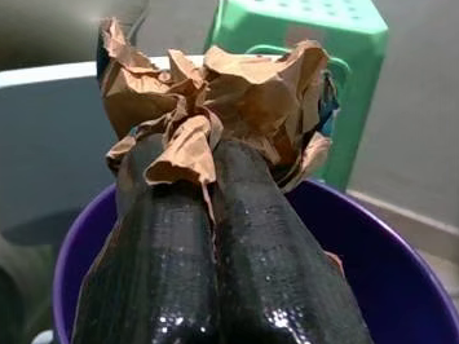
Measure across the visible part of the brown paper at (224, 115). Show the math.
Actual span ≈ 5.0 cm
Edges: (104, 103), (316, 125)
Span in the image = sqrt((316 - 104)^2 + (125 - 103)^2) = 213 px
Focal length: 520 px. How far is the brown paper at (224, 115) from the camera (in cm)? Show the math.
Distance = focal length * actual span / span in the image = 520 * 5.0 / 213 = 12.2 cm
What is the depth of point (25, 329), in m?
0.604
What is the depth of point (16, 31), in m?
0.832
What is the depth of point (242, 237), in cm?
6.6
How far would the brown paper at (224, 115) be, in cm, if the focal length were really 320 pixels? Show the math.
Distance = focal length * actual span / span in the image = 320 * 5.0 / 213 = 7.5 cm
